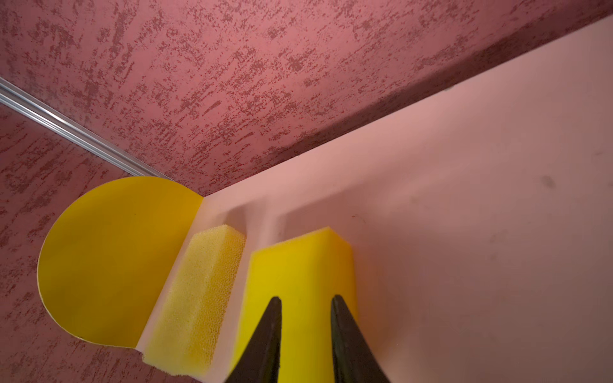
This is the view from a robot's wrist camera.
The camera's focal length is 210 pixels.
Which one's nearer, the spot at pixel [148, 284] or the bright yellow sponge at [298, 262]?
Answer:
the bright yellow sponge at [298, 262]
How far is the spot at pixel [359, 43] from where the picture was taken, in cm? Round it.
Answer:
32 centimetres
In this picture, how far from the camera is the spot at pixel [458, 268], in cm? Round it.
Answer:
11 centimetres
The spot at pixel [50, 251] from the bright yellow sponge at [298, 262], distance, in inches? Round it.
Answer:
11 inches
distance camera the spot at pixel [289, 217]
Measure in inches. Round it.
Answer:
8 inches
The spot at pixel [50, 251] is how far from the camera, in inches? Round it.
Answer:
9 inches
